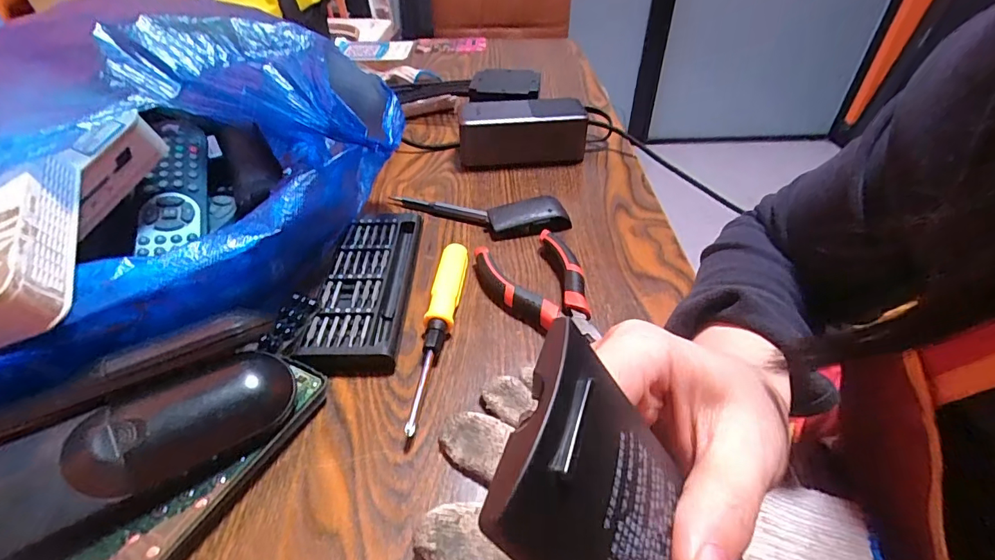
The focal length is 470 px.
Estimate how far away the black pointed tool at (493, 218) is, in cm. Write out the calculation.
Opposite edges: (398, 203), (560, 202)
Actual size across the view: about 14.4 cm
Apparent size = sqrt((560 - 398)^2 + (203 - 202)^2) = 162 px
Distance from the camera = focal length * actual size / apparent size = 470 * 14.4 / 162 = 41.8 cm
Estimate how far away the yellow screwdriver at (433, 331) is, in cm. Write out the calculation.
Opposite edges: (458, 243), (409, 445)
Actual size across the view: about 13.9 cm
Apparent size = sqrt((458 - 409)^2 + (445 - 243)^2) = 208 px
Distance from the camera = focal length * actual size / apparent size = 470 * 13.9 / 208 = 31.4 cm
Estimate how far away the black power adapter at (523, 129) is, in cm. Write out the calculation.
Opposite edges: (459, 137), (587, 130)
Actual size across the view: about 13.6 cm
Apparent size = sqrt((587 - 459)^2 + (137 - 130)^2) = 128 px
Distance from the camera = focal length * actual size / apparent size = 470 * 13.6 / 128 = 49.9 cm
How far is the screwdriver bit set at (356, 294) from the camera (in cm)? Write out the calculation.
Opposite edges: (374, 214), (342, 376)
Actual size across the view: about 12.1 cm
Apparent size = sqrt((374 - 342)^2 + (376 - 214)^2) = 165 px
Distance from the camera = focal length * actual size / apparent size = 470 * 12.1 / 165 = 34.5 cm
